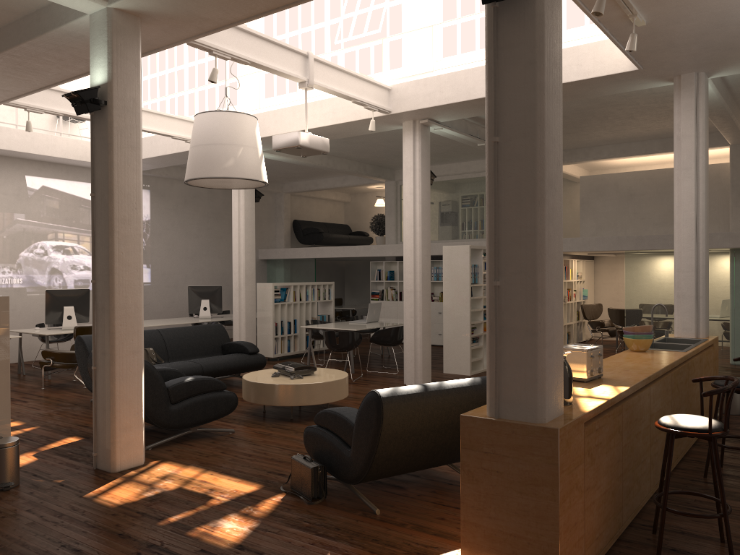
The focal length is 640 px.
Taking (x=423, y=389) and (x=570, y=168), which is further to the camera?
(x=570, y=168)

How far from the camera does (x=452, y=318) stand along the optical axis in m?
13.5

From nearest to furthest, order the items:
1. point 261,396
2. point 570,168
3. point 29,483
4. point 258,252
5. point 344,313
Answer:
point 29,483 < point 261,396 < point 570,168 < point 258,252 < point 344,313

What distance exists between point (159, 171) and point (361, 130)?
8211 millimetres

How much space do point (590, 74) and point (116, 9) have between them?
6.48m

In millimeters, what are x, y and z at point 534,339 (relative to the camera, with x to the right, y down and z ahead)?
(1053, 396, 4103)

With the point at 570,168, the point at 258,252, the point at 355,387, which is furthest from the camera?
the point at 258,252

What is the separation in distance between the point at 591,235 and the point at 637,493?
40.5 ft

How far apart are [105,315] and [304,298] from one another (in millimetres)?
9533

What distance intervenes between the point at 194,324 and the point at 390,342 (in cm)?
697

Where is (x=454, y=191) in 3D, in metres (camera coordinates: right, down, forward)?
(2.51, -2.55, 18.92)

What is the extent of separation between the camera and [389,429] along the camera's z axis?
548 cm

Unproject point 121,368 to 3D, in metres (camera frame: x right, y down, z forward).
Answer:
(-2.69, 0.99, 6.95)

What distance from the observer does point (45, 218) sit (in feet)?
53.2

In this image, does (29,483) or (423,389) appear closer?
(423,389)

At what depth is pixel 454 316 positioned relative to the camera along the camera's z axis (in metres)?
13.5

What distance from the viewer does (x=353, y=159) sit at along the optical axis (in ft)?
59.0

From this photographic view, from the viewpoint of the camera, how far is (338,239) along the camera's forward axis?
76.1ft

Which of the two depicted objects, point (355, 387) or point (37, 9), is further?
point (355, 387)

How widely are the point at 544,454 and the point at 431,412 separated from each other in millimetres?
1761

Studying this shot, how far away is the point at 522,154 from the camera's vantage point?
414 centimetres

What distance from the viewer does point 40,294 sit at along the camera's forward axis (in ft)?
52.8

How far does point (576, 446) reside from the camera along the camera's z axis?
4233mm
